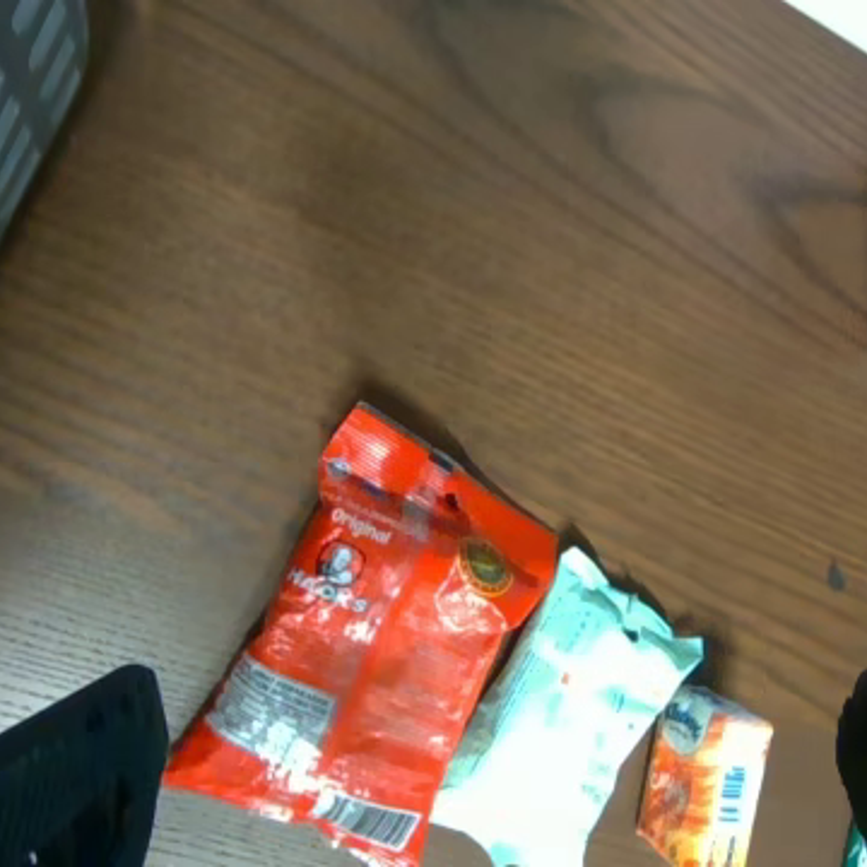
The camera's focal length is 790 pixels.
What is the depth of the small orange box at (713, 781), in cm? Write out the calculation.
Physical size ≈ 5.1 cm
Opposite edges: (648, 768), (756, 791)
Size in the image = √((756 - 648)² + (791 - 768)²) = 110 px
Depth = focal length · physical size / size in the image = 790 · 5.1 / 110 = 36.6 cm
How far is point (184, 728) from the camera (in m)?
0.31
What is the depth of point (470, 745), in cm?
33.1
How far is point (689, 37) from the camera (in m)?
0.39
